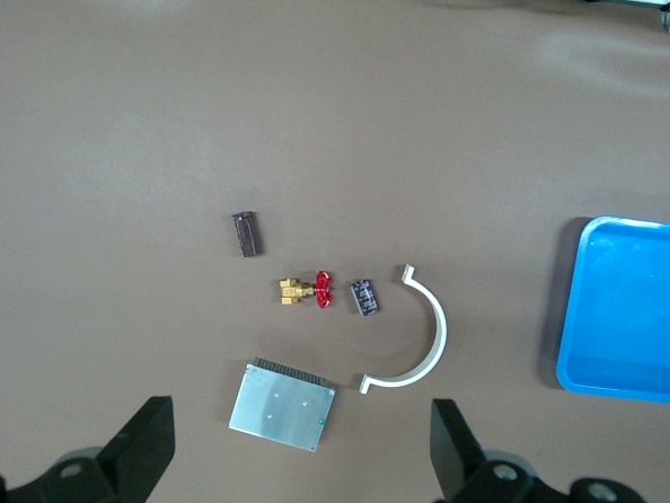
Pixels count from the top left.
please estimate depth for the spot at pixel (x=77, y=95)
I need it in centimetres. Looks like 60.5 centimeters.
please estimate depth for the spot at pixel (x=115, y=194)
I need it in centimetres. Looks like 61.8 centimeters.
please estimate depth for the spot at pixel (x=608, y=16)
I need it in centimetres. Looks like 63.3 centimeters.
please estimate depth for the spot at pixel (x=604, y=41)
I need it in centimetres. Looks like 63.6 centimeters.
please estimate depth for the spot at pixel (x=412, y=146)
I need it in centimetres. Looks like 63.4 centimeters.
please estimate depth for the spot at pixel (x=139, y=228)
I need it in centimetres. Looks like 62.3 centimeters.
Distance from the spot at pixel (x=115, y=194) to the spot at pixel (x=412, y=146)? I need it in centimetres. My estimate is 43.0 centimeters.
